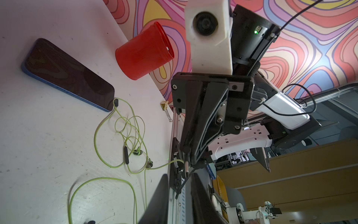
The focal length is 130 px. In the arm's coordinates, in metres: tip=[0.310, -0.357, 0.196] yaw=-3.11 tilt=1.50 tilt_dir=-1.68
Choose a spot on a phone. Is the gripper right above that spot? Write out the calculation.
Phone: pixel (65, 76)
Spot straight below the gripper: (40, 219)
Offset right in the picture ≈ -0.105 m (as if seen from straight overhead; perspective puts the point's pixel right of the landing spot)
Offset up in the picture ≈ 0.163 m
Picture right, in the arm's axes = (cos(yaw), sin(yaw)) = (cos(-3.11), sin(-3.11)) = (-1.000, -0.032)
Picture up, in the arm's axes = (-sin(yaw), cos(yaw)) = (0.032, -1.000)
Move = offset right × picture right + offset up × picture up = -0.105 × (-1.000, -0.032) + 0.163 × (0.032, -1.000) = (0.110, -0.160) m
New position = tip + move = (0.310, -0.357) + (0.110, -0.160) = (0.420, -0.517) m
Length of the move = √(0.110² + (-0.160)²) = 0.194 m
Lined up (within 0.02 m)? 0.194 ≥ 0.02, so no
